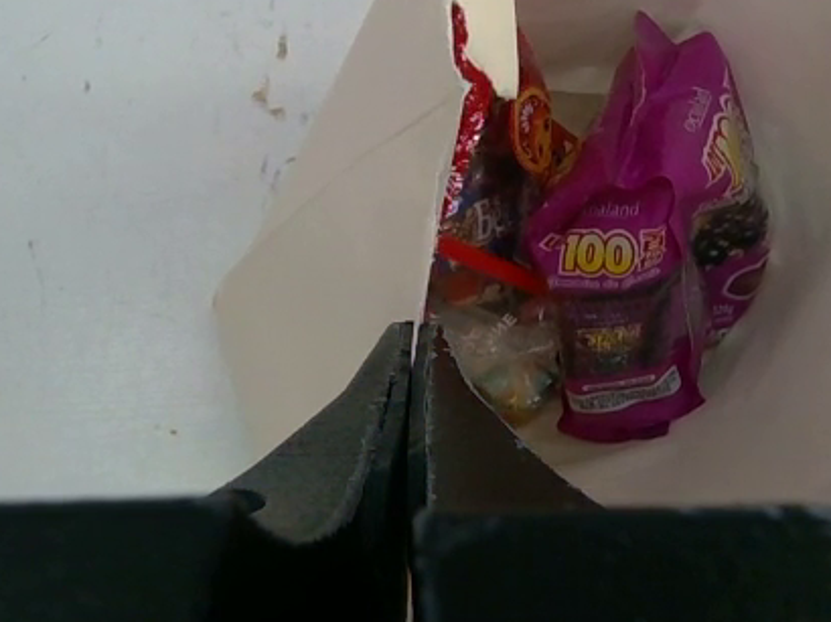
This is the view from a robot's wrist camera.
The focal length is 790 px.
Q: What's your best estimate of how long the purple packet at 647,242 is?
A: About 188 mm
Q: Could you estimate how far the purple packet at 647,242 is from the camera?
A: About 332 mm
